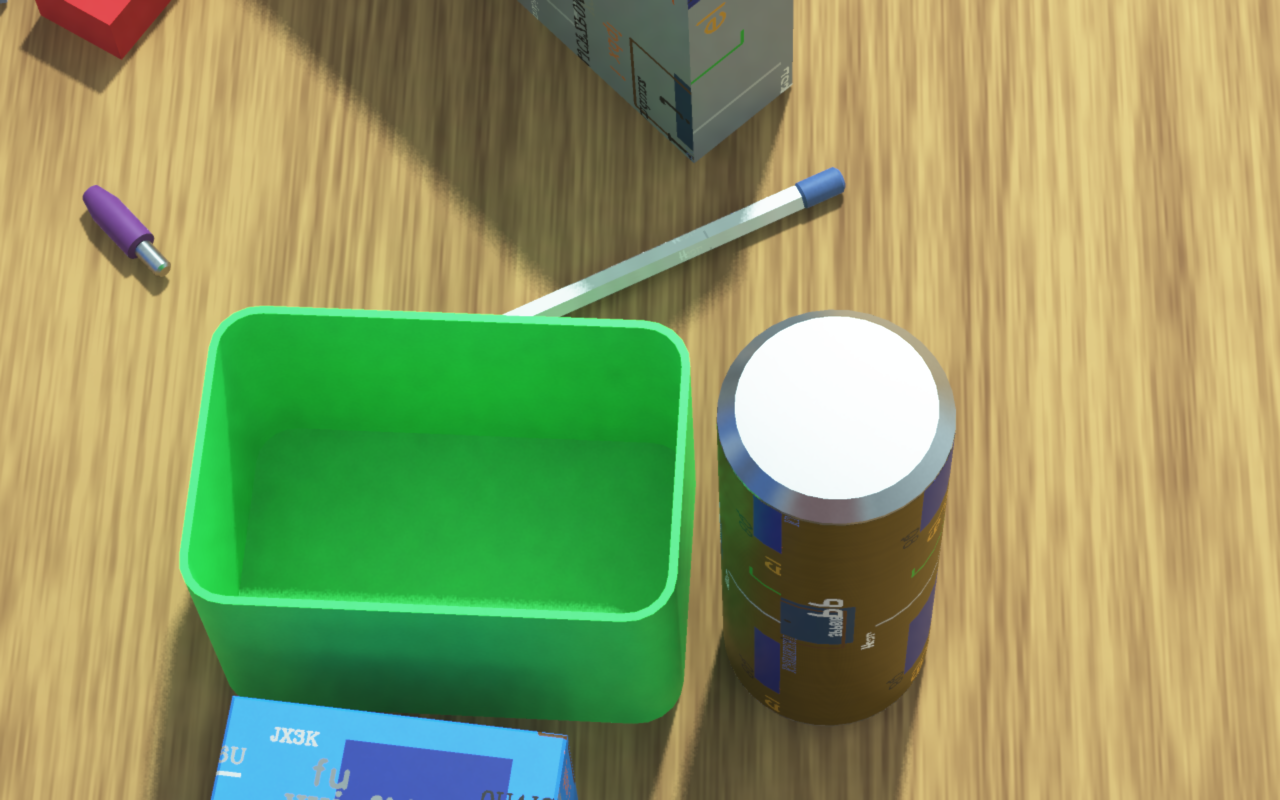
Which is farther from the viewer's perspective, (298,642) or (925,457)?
(298,642)

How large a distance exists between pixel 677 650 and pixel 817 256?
0.453ft

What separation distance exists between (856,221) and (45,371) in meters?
0.227

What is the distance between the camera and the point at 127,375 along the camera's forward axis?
833 millimetres

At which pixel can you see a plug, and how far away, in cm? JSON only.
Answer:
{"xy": [125, 229], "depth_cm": 84.3}

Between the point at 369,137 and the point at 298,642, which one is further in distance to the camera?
the point at 369,137

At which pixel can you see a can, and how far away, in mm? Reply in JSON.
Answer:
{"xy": [831, 512], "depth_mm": 662}

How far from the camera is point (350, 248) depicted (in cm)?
84.8

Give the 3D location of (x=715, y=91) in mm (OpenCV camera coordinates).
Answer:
(21, -84, 833)

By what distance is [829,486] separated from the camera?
66.3 cm

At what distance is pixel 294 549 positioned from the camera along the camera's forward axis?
804mm

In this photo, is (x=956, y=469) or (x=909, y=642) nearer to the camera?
(x=909, y=642)

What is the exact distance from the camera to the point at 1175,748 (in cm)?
77.4

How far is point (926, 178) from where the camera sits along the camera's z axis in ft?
2.793

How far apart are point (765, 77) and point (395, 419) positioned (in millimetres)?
143

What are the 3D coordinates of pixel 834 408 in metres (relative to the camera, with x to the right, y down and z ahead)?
(0.043, 0.002, 0.671)

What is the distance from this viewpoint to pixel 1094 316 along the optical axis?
0.830 m

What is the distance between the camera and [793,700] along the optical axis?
2.504 ft

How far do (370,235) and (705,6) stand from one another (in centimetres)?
12.3
